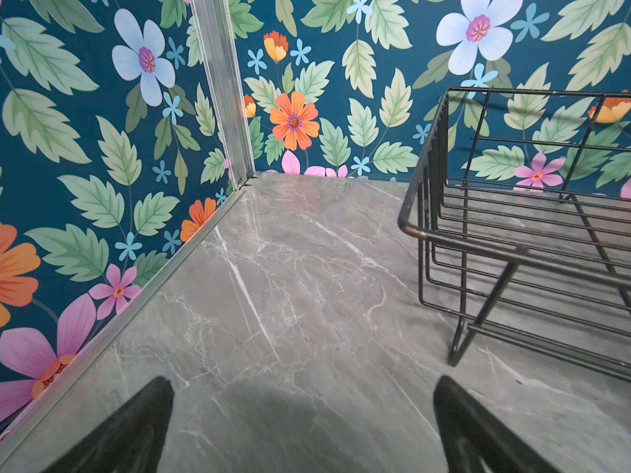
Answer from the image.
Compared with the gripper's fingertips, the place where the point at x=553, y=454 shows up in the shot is lower.
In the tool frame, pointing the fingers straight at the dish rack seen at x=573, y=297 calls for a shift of 23.6 cm right and 6.0 cm down.
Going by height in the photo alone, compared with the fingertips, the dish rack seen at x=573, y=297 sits higher.
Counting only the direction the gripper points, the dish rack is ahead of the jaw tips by 12.4 cm.
